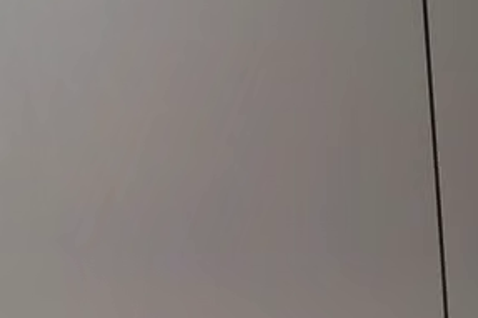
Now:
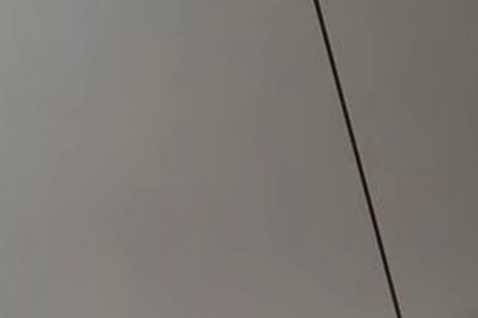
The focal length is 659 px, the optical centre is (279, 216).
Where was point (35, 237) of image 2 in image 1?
[124, 210]
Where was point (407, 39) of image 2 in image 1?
out of view
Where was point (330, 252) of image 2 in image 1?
[396, 269]
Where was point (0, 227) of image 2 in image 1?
[91, 195]
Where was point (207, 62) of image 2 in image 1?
[316, 59]
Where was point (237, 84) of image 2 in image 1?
[339, 86]
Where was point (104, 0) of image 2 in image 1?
out of view
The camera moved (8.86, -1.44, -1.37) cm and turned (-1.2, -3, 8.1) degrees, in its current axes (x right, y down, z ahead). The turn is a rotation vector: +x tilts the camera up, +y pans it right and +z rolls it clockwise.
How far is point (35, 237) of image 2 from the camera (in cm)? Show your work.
In image 1: (124, 210)
Lens distortion: small
Without the rotation = (124, 210) rotated by (1.2, 3, -8.1) degrees = (160, 216)
Shift in x = 160 − 35 = 125 px
Pixels from centre = 160 − 279 = -119 px
Depth = (focal length × move right − pixels from centre × move ahead) ÷ shift = (659 × 8.86 − (-119) × (-1.37)) ÷ 125 = (5838.74 − 163.03) ÷ 125 = 5675.71 ÷ 125 = 45.4 cm
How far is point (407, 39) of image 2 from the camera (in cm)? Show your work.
In image 1: out of view, so can't triangulate
Depth by eye ≈ 56.6 cm
